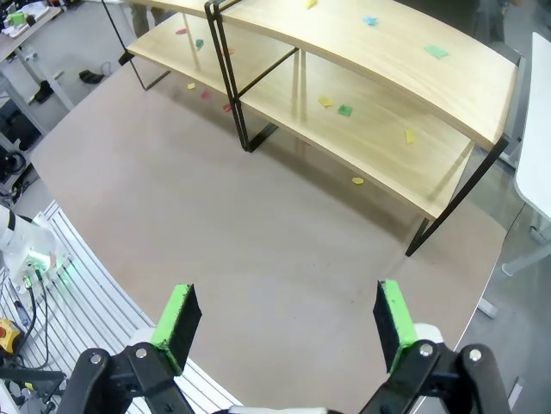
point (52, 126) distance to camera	80 inches.
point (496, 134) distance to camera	10 inches.
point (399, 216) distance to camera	23 inches.
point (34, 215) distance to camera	67 inches.
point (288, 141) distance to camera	27 inches.
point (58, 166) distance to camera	28 inches.
